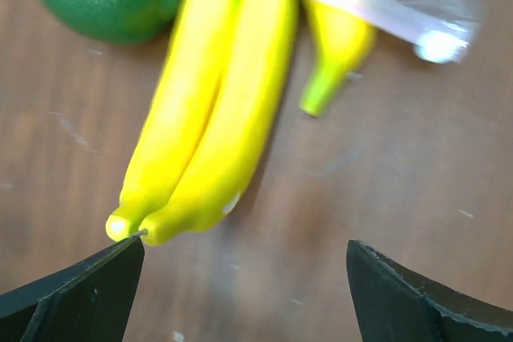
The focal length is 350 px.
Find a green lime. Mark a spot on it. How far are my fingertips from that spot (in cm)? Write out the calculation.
Where the fingertips would meet: at (243, 247), depth ≈ 14.8 cm
Green lime: at (115, 5), depth ≈ 18.1 cm
Forward = object depth - fingertip depth = 18.1 - 14.8 = 3.3 cm
Right of the fingertips ≈ -6.8 cm
Down from the fingertips ≈ -11.9 cm
Straight-line distance = √(forward² + right² + down²) = √(3.3² + (-6.8)² + (-11.9)²) = 14.1 cm
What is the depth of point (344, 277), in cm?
23.0
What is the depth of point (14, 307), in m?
0.078
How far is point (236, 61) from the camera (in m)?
0.193
